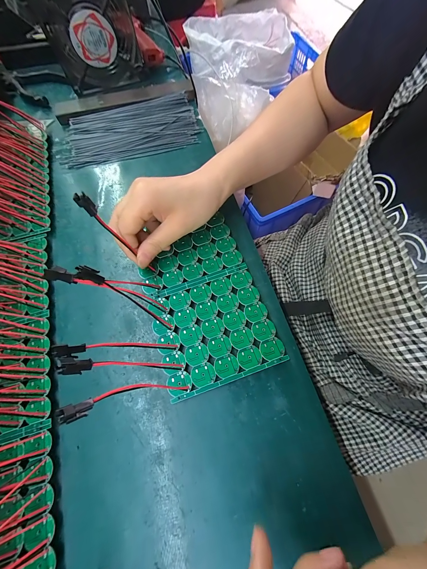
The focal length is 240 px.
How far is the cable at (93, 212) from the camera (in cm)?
21.1
